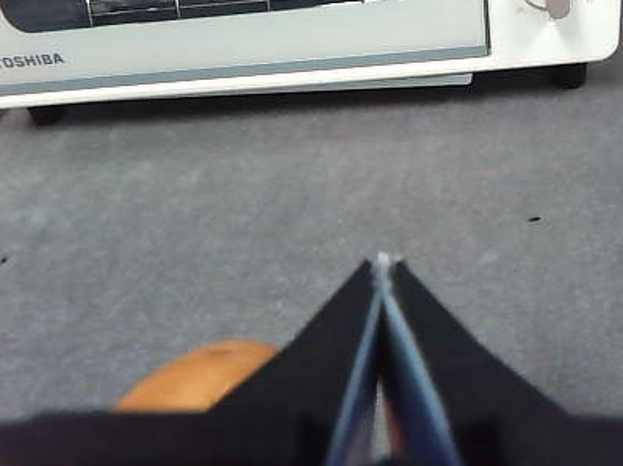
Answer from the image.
In the end effector's frame, what displacement reaches the potato at x=196, y=379 (millimeters)?
Roughly 42 millimetres to the left, 32 millimetres down and 10 millimetres forward.

